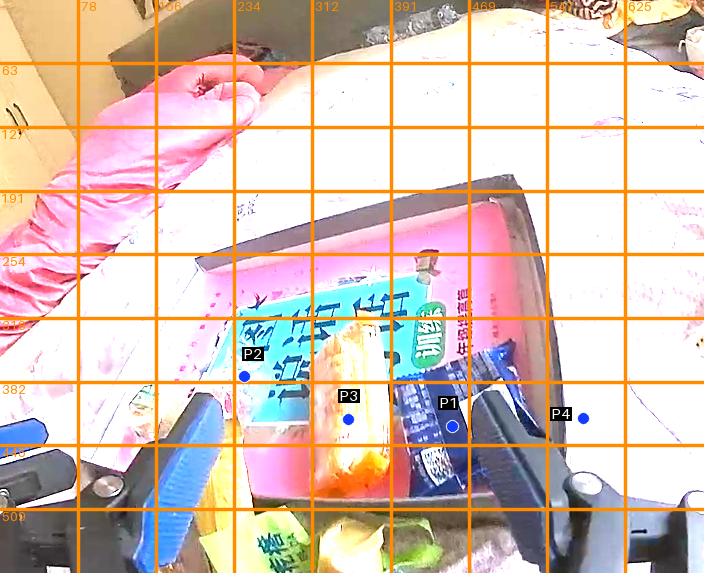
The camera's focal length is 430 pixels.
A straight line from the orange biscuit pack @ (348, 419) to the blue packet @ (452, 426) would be 5 centimeters long.
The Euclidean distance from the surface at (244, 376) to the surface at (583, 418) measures 19 centimeters.
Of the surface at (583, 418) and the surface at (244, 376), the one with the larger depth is the surface at (244, 376).
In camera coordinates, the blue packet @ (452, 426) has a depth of 17 centimeters.
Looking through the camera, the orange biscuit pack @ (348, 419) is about 19 centimeters away.
